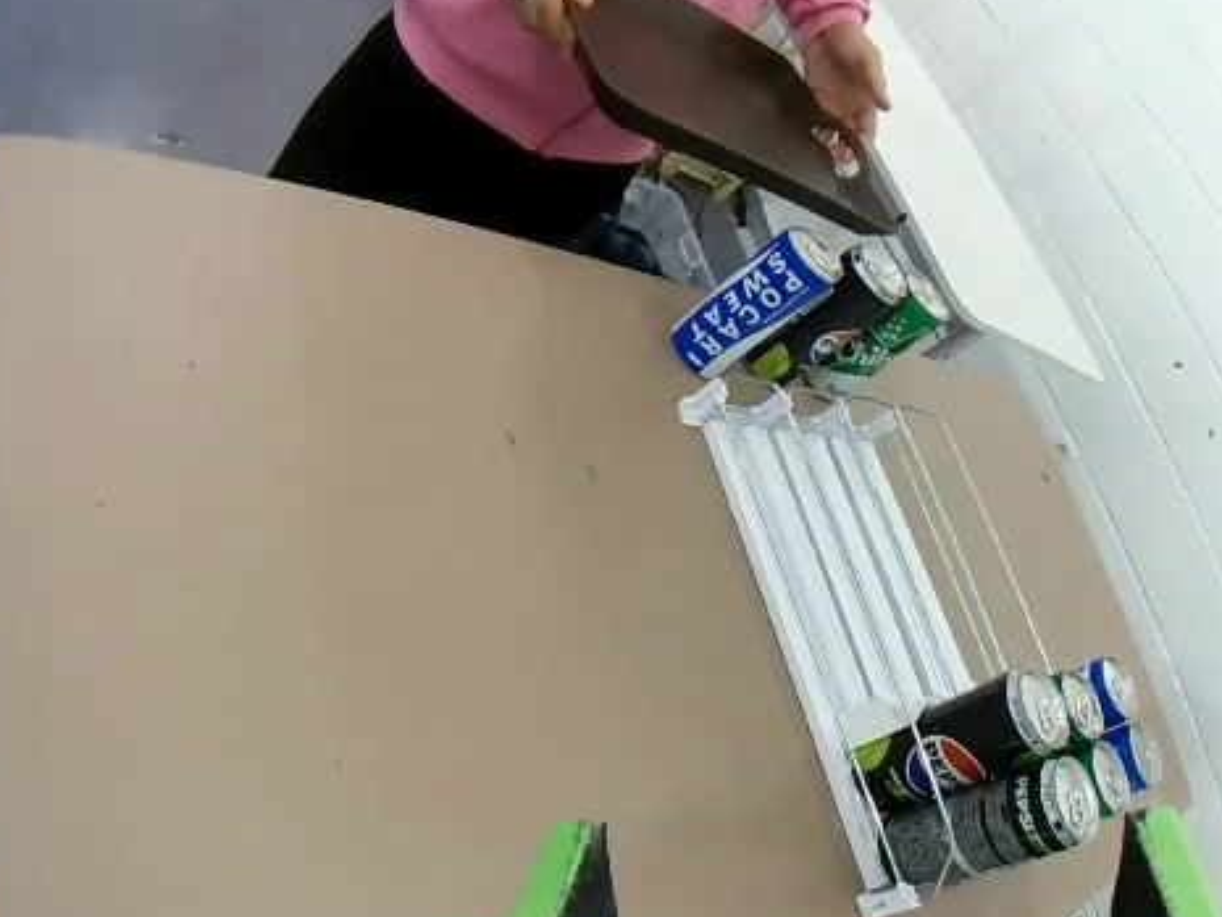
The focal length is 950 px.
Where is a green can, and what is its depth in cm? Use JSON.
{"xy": [921, 311], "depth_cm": 74.5}
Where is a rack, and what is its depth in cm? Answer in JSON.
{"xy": [844, 516], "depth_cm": 74.8}
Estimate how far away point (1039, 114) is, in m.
2.130
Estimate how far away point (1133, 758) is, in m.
0.630
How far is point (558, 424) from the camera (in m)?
0.580
